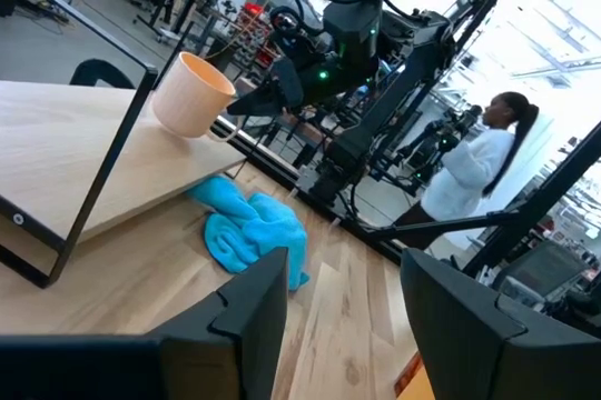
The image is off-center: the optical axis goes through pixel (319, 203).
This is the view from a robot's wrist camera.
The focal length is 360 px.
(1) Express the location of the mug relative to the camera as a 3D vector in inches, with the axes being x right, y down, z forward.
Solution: (-6.6, -5.7, 18.7)
